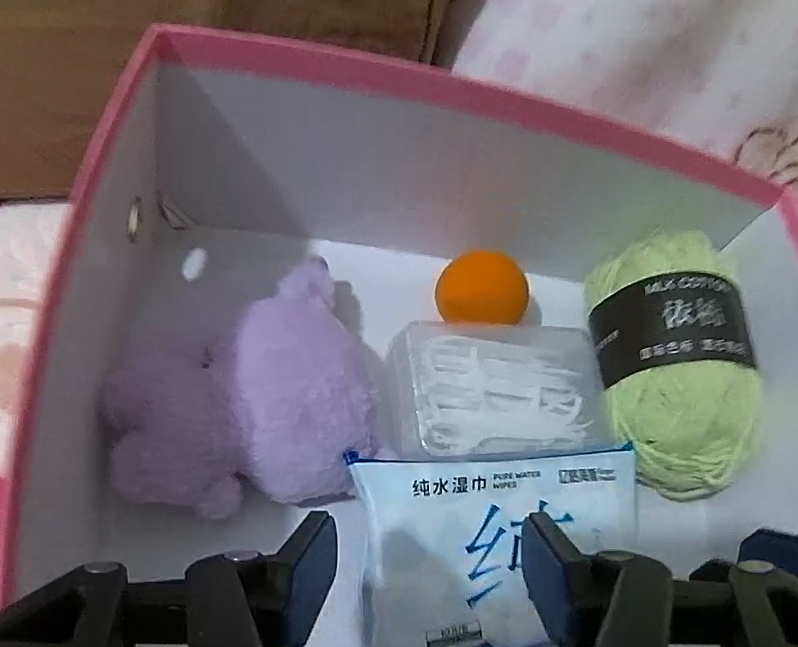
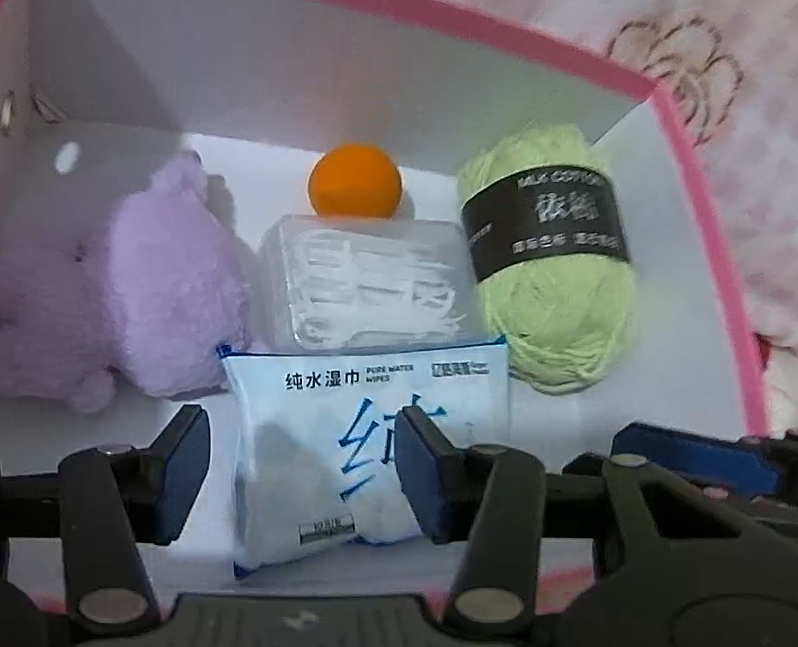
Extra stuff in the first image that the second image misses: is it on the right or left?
Left.

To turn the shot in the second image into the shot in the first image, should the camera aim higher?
Yes.

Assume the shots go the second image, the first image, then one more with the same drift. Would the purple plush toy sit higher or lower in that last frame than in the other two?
Lower.

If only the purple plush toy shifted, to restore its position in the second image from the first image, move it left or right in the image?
Left.

